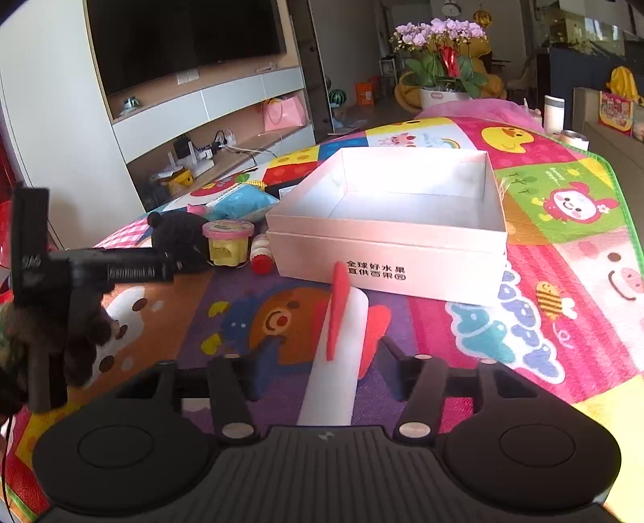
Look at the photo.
Does the pink-lidded yellow tub at column 228, row 241 measure wider than 10 cm across?
A: No
B: Yes
A: No

Is the red cap at column 262, row 265 nearer to the camera than the white cup at column 554, row 115, or the other way round?
A: the red cap
B: the white cup
A: the red cap

